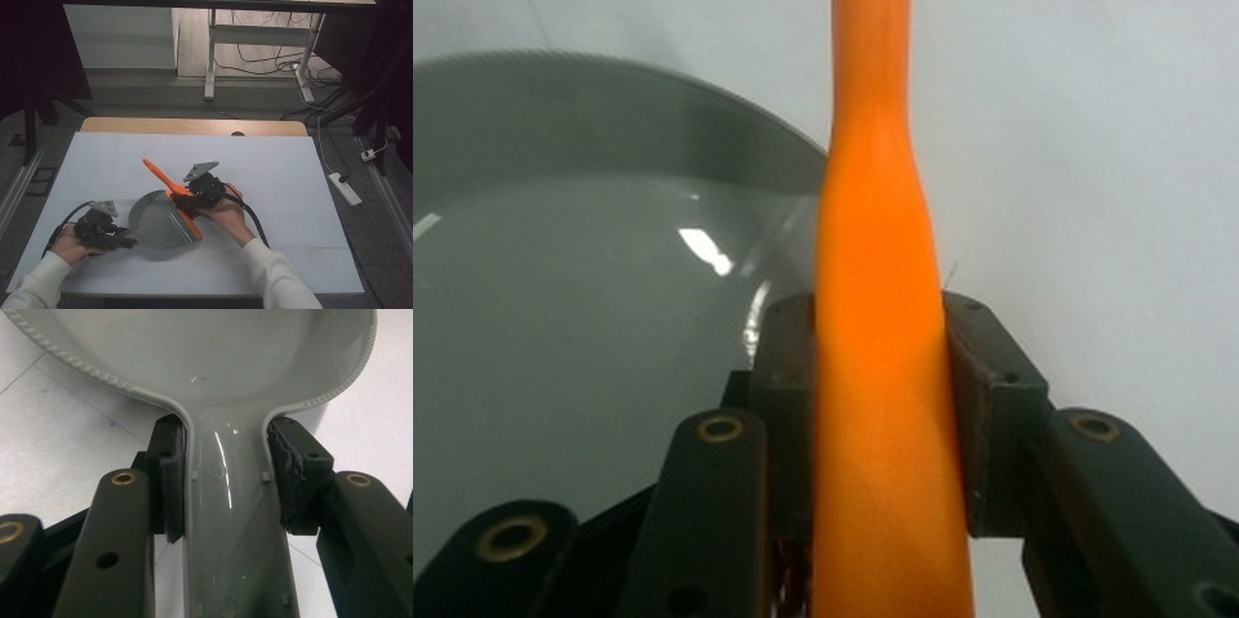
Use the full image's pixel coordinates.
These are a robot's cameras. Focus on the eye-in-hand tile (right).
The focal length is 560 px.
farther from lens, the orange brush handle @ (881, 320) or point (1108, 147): point (1108, 147)
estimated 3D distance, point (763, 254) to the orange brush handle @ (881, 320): 9.4 cm
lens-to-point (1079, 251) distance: 18.7 cm
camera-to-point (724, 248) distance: 17.9 cm
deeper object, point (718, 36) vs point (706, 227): point (718, 36)
